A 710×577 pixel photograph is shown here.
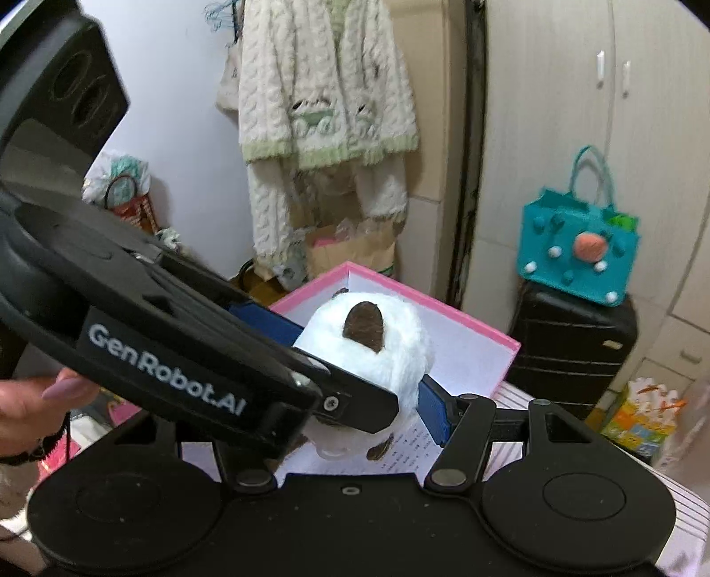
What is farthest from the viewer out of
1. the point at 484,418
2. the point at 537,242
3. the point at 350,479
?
the point at 537,242

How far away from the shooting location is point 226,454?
6.9 centimetres

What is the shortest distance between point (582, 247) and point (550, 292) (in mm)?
157

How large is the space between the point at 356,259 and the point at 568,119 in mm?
776

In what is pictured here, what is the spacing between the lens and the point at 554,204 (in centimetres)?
67.7

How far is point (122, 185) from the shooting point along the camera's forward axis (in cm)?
87.5

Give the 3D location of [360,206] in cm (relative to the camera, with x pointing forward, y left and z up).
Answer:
(119.3, -3.4, 37.6)

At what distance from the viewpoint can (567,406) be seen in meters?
0.76

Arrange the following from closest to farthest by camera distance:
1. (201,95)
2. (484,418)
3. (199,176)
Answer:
(484,418)
(201,95)
(199,176)

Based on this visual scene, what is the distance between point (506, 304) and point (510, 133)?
0.53 meters

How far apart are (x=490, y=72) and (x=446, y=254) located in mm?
710

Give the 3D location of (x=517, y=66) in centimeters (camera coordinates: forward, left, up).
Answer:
(58.9, -42.0, 61.0)

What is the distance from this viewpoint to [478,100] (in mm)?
718

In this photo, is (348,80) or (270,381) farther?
(348,80)

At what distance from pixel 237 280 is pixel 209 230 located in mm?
299

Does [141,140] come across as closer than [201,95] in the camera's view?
Yes

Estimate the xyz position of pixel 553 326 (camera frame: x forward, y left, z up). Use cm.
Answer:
(68.8, -48.4, -4.4)

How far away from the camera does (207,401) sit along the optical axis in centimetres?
6.2

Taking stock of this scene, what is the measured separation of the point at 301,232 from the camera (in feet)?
3.89

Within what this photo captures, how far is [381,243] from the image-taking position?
43.64 inches

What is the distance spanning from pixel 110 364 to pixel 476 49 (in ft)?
3.37

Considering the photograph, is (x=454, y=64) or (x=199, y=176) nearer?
(x=454, y=64)

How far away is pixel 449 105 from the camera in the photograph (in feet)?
2.83
